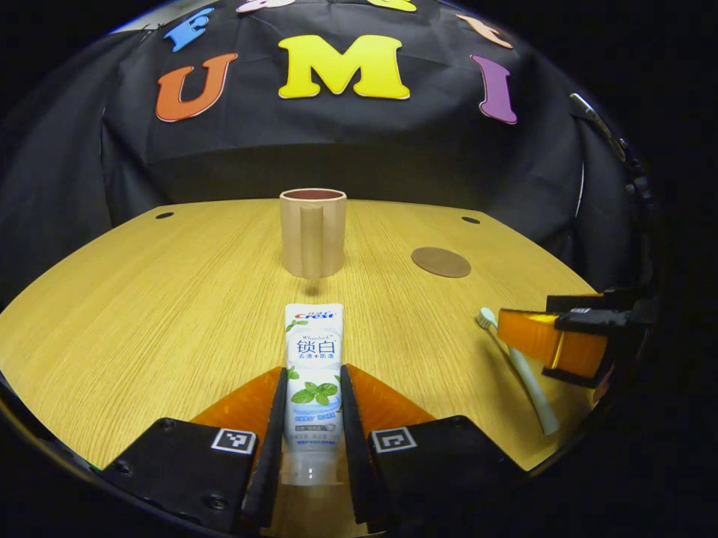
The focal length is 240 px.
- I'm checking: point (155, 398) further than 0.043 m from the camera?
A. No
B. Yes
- B
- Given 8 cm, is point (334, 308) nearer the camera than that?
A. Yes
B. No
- B
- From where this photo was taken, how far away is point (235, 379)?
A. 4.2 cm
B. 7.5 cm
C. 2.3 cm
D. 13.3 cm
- D
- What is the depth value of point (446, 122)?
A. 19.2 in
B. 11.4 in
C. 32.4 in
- A
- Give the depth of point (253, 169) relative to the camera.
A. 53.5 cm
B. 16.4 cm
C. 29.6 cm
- A
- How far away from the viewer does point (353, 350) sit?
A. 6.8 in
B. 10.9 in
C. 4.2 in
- A
